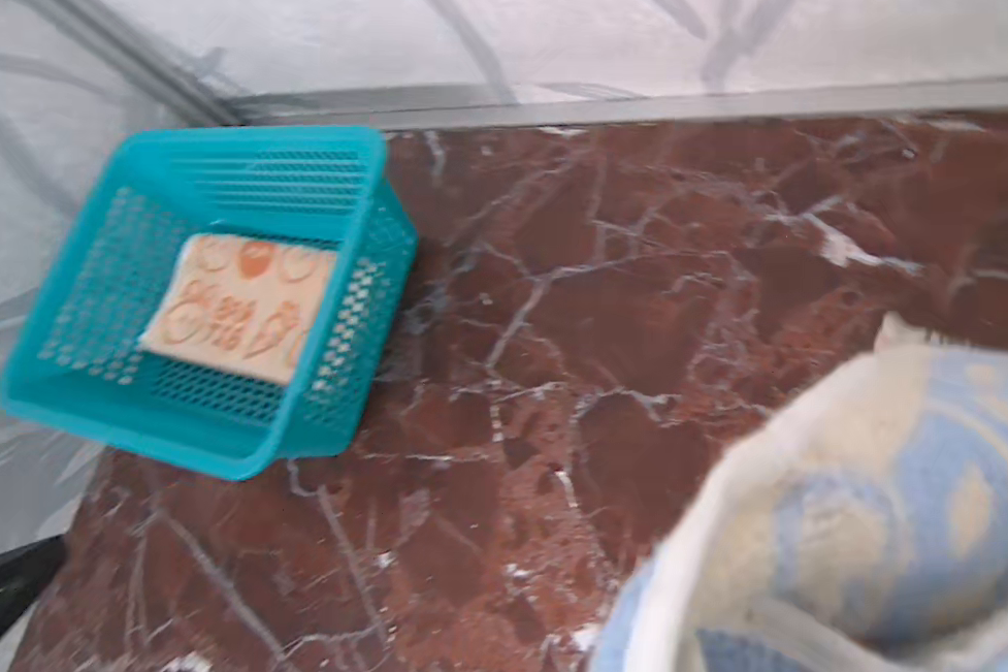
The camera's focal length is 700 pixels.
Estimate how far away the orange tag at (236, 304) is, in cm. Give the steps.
True span ≈ 12.3 cm
Opposite edges: (220, 370), (253, 240)
Apparent span = √((253 - 220)² + (370 - 240)²) = 134 px
Depth = focal length × true span / apparent span = 700 × 12.3 / 134 = 64.3 cm
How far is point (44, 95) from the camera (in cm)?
67.7
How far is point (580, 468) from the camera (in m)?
0.49
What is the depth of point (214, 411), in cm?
64.4
